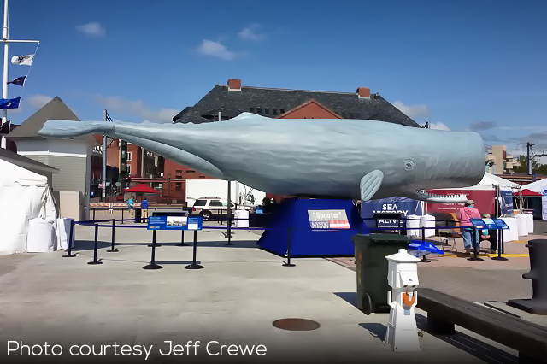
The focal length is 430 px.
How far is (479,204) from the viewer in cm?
2375

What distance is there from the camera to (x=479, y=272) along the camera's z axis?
10.2 metres

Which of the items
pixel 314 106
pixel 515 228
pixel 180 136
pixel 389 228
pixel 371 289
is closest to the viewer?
pixel 371 289

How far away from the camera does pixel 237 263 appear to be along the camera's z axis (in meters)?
10.8

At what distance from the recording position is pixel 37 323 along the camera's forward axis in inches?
225

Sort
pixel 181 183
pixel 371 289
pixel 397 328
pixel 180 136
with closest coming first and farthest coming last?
pixel 397 328, pixel 371 289, pixel 180 136, pixel 181 183

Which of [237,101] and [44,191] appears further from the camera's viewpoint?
[237,101]

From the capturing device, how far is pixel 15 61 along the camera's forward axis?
2131 cm

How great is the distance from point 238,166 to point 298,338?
20.8 ft

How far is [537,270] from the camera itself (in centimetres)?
658

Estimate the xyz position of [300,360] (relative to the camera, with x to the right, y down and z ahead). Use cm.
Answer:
(29, 189, 452)

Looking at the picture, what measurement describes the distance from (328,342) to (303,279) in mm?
3744

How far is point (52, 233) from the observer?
42.0 ft

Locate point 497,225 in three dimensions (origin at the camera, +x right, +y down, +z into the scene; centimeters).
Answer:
(661, 127, 1257)

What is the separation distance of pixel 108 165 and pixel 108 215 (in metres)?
39.8

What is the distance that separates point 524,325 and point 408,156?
7.26 metres

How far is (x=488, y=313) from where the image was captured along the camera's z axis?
4.78 metres

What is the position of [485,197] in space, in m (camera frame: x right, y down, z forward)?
(11.74, 0.87, 23.59)

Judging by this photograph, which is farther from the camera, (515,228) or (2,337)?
(515,228)

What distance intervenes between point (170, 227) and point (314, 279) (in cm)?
376

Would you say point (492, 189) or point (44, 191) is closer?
point (44, 191)

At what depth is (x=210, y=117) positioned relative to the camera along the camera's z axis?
141 feet

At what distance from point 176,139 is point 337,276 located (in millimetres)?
5152
